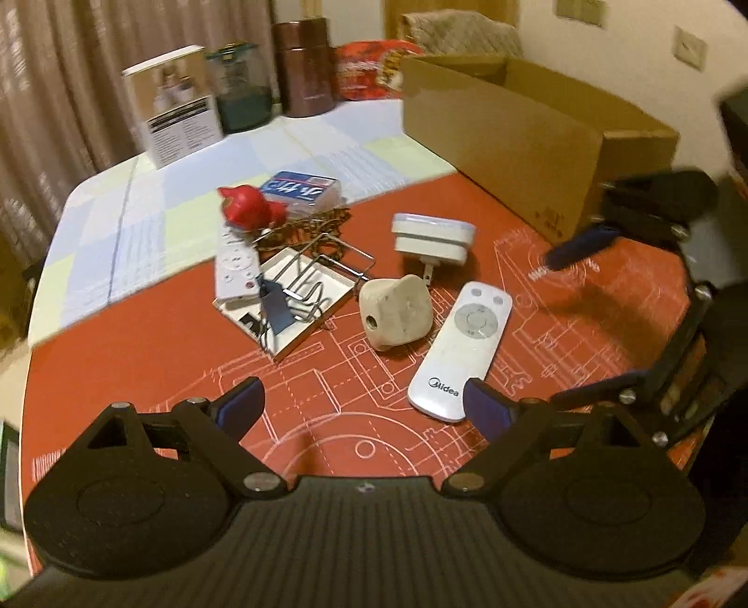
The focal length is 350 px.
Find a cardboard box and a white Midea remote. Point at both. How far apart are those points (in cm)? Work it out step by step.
Cardboard box: pixel (536, 136), depth ≈ 27.0 cm
White Midea remote: pixel (461, 353), depth ≈ 21.7 cm
Gap across the image ≈ 20.8 cm
Depth gap = 27.0 - 21.7 = 5.3 cm
Total distance = sqrt(gap across the image^2 + depth gap^2) = sqrt(20.8^2 + 5.3^2) = 21.5 cm
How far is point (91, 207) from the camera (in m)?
0.433
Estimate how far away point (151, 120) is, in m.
0.435
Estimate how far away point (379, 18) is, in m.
0.634
